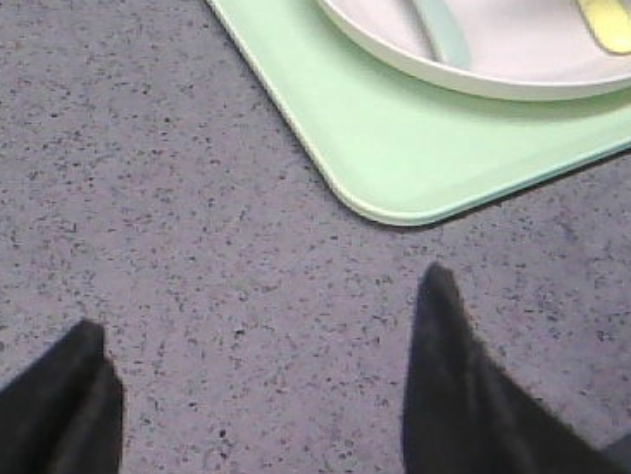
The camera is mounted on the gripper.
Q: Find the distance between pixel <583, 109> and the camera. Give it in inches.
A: 16.3
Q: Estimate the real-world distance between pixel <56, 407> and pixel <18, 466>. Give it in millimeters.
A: 12
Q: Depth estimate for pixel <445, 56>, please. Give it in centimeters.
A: 40.6
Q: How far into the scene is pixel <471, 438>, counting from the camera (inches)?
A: 3.9
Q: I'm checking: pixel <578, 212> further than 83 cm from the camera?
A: no
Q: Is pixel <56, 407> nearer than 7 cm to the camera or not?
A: no
